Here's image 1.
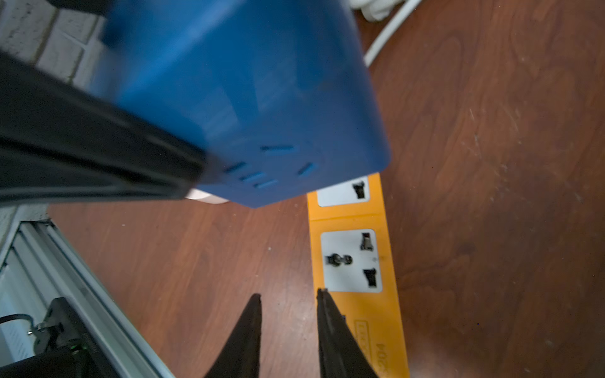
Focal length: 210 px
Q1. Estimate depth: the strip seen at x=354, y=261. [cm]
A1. 12.5

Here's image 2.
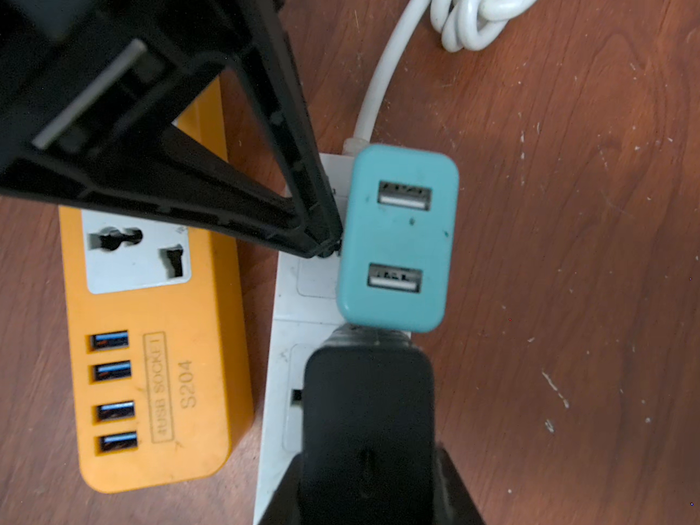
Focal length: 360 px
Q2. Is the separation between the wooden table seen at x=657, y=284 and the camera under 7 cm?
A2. no

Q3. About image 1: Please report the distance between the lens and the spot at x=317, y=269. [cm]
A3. 13.2

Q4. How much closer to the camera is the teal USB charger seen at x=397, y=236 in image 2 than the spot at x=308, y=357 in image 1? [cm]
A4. 6.8

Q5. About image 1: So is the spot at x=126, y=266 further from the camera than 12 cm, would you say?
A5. yes

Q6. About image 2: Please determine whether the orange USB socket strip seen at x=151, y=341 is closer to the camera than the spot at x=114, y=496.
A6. yes

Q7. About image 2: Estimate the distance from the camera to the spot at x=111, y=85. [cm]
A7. 7.0

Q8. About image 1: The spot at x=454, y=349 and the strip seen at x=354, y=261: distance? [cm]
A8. 7.8

